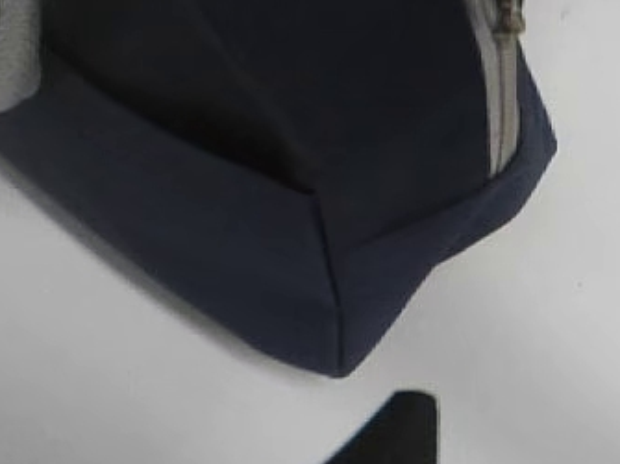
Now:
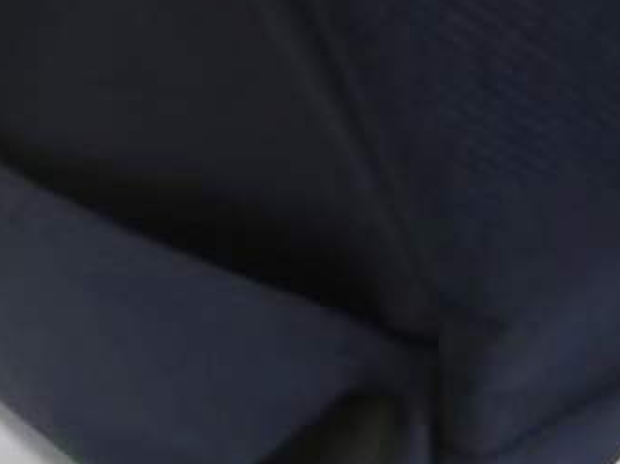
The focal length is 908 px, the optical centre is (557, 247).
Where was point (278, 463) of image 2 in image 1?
on the gripper
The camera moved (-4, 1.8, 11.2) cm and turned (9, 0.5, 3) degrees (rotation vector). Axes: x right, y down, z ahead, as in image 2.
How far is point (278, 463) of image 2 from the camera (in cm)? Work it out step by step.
Same point in image 1: it moves with the camera, so can't triangulate
Depth by eye ≈ 9.3 cm
